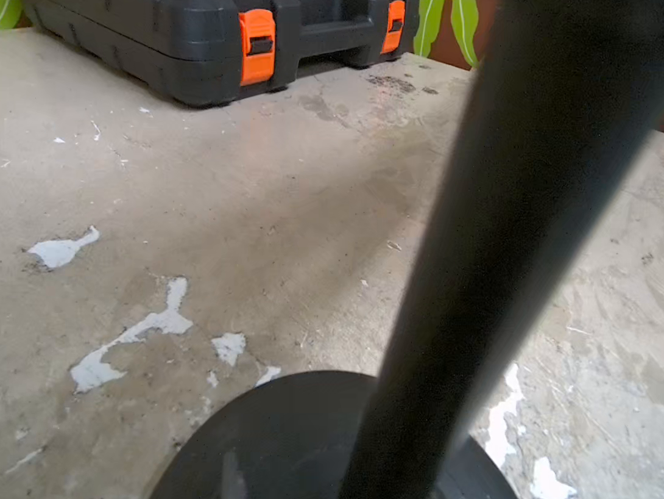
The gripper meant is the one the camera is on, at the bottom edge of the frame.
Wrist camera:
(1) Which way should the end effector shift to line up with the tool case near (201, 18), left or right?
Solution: That's left.
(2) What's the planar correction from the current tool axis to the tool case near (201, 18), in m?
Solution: Move 0.094 m left and 0.103 m up.
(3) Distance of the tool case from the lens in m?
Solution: Around 0.291 m.
